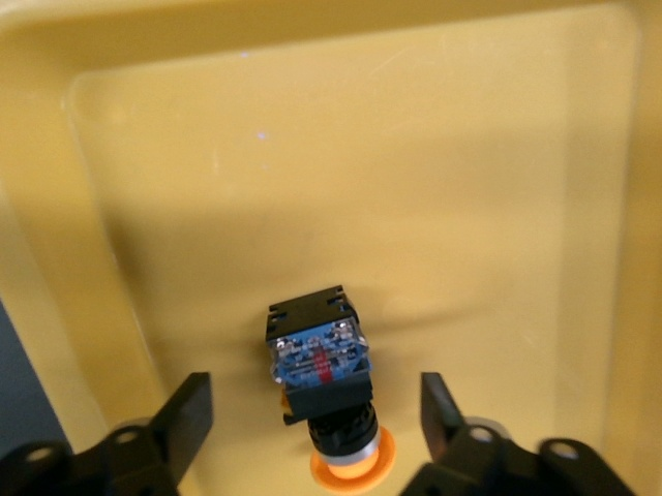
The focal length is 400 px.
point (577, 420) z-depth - 21.5 centimetres
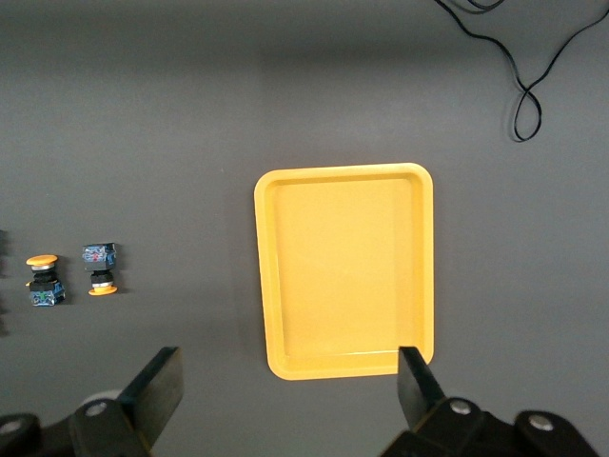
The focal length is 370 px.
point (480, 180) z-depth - 57.2 centimetres
